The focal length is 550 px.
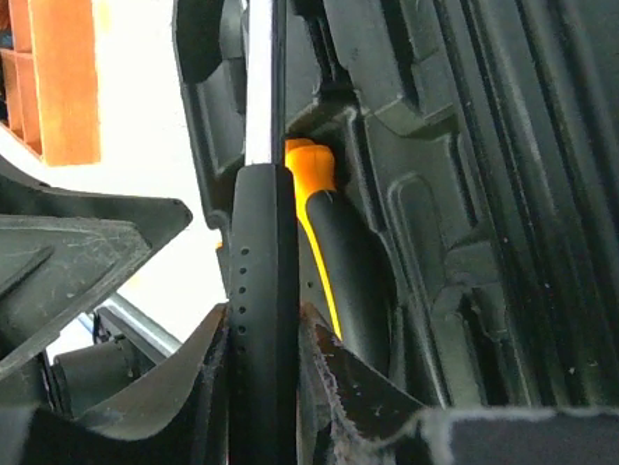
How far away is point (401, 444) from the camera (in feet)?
0.136

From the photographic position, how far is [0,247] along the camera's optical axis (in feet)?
0.626

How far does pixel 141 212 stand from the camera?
0.240 metres

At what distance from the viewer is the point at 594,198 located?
0.113m

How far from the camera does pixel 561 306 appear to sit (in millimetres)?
121

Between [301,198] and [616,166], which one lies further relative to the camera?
[301,198]

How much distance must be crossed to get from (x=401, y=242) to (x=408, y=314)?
22mm

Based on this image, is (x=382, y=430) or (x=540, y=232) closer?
(x=382, y=430)

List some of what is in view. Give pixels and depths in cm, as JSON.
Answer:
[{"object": "hammer", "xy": [263, 313], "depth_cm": 11.8}]

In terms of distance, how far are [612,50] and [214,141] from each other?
0.532 ft

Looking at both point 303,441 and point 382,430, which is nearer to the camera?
point 382,430

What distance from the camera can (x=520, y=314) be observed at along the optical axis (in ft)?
0.414

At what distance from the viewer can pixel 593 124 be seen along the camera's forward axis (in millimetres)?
111

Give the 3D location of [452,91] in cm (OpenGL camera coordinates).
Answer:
(3.3, 3.3, -13.3)

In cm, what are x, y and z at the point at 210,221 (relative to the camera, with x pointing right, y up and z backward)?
(-4.3, 0.5, -23.6)

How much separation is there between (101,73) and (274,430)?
40.5cm

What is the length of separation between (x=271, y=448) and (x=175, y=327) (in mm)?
292

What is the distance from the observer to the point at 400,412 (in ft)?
0.251
